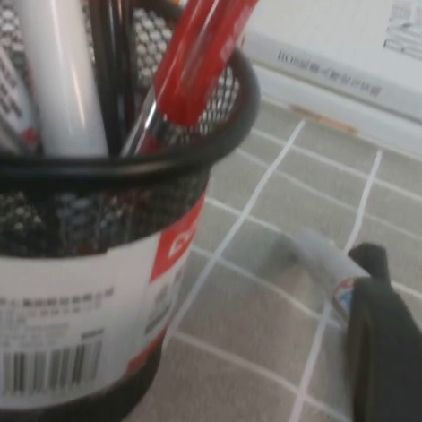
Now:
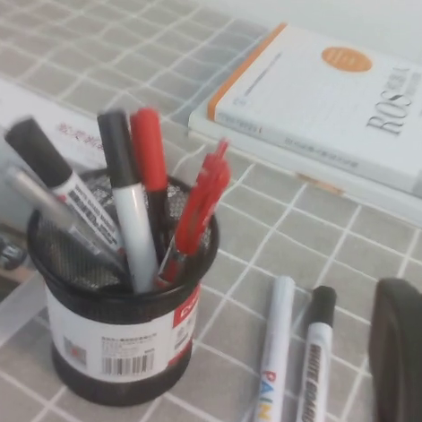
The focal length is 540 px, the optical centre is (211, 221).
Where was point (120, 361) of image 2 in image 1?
[21, 359]
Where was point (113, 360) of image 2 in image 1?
[3, 357]
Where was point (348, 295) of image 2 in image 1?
[398, 262]
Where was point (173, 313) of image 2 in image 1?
[156, 241]
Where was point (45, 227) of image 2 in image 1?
out of view
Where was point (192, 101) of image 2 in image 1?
hidden
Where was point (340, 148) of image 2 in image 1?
[357, 66]
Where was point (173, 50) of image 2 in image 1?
out of view
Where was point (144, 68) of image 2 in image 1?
out of view
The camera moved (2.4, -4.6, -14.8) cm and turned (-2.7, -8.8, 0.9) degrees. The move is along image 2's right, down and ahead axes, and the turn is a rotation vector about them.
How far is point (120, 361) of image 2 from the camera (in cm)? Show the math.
Match in image 1: (21, 359)
Lens distortion: small
Corrected for the turn = (21, 359) rotated by (2.7, 8.8, -0.9) degrees = (113, 329)
Shift in y = 329 - 361 = -32 px
Pixels from centre = 329 - 221 = 108 px
Depth = (focal length · move down - pixels from centre · move ahead) / shift = (540 · (-4.6) - 108 · (-14.8)) / (-32) = (-2484 - (-1598.4)) / (-32) = -885.6 / (-32) = 27.7 cm
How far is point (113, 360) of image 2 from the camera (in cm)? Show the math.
Match in image 1: (3, 357)
Lens distortion: small
Corrected for the turn = (3, 357) rotated by (2.7, 8.8, -0.9) degrees = (97, 327)
Shift in y = 327 - 360 = -33 px
Pixels from centre = 327 - 221 = 106 px
Depth = (focal length · move down - pixels from centre · move ahead) / shift = (540 · (-4.6) - 106 · (-14.8)) / (-33) = (-2484 - (-1568.8)) / (-33) = -915.2 / (-33) = 27.7 cm
